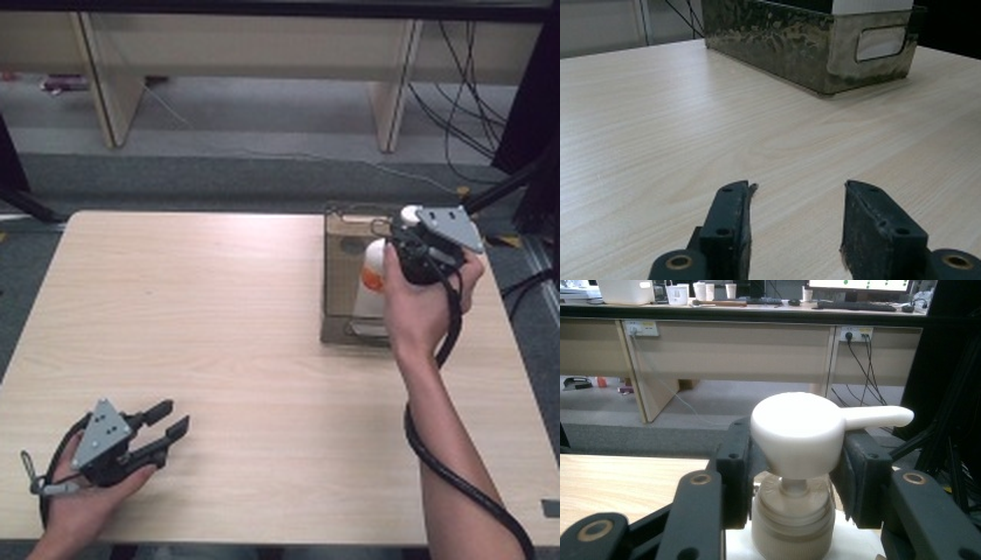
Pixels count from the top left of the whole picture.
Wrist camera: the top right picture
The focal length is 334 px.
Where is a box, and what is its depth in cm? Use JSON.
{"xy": [814, 46], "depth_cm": 33.5}
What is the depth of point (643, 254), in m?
0.171
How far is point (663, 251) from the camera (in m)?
0.174
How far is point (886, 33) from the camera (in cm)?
35.3
